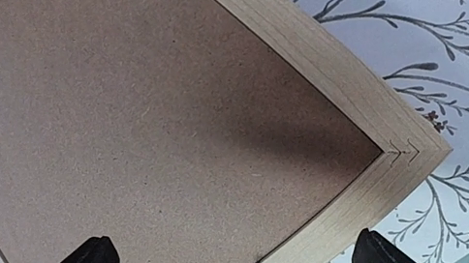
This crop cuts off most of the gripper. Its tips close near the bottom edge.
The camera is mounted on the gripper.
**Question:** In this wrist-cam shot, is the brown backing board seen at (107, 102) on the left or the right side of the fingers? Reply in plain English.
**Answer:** The side of the gripper that the brown backing board seen at (107, 102) is on is the left.

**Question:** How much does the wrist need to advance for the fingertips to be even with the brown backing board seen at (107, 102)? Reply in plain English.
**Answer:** The remaining forward travel before the fingers are even with the brown backing board seen at (107, 102) is 0.082 meters.

